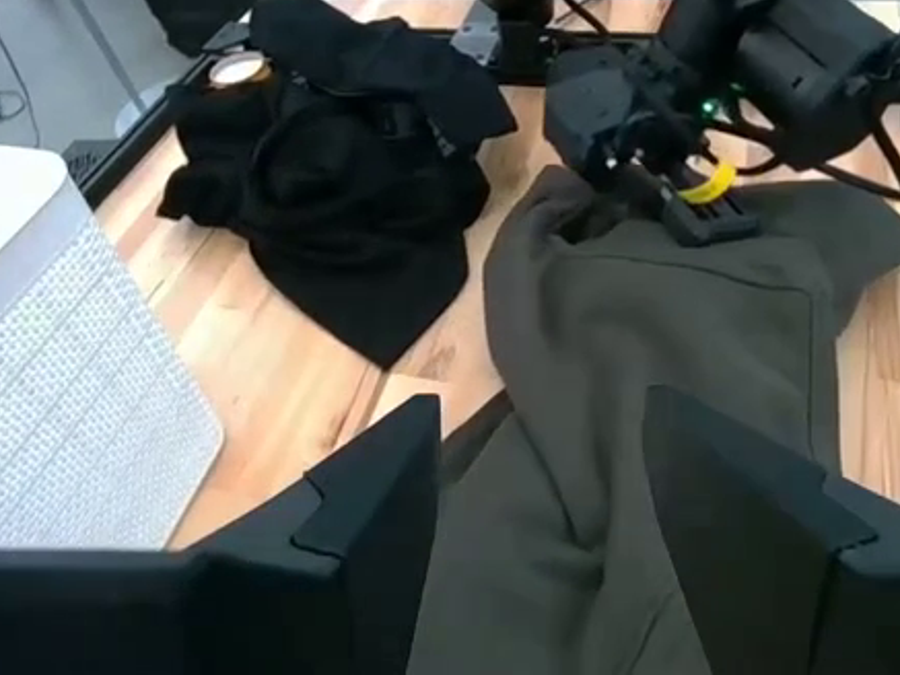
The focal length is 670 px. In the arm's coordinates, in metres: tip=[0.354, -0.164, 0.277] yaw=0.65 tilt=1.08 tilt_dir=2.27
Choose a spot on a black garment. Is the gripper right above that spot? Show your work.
Black garment: pixel (361, 223)
Going straight down, the gripper lands: below the picture
Error right in the picture ≈ -0.128 m
Error up in the picture ≈ 0.334 m
Picture right, in the arm's axes = (cos(yaw), sin(yaw)) = (cos(0.65), sin(0.65)) = (0.796, 0.605)
Picture up, in the arm's axes = (-sin(yaw), cos(yaw)) = (-0.605, 0.796)
Move = error right × picture right + error up × picture up = -0.128 × (0.796, 0.605) + 0.334 × (-0.605, 0.796) = (-0.304, 0.188) m
Goal = tip + move = (0.354, -0.164) + (-0.304, 0.188) = (0.050, 0.024) m
Length of the move = √((-0.304)² + 0.188²) = 0.357 m
Lined up (within 0.02 m)? 0.357 ≥ 0.02, so no
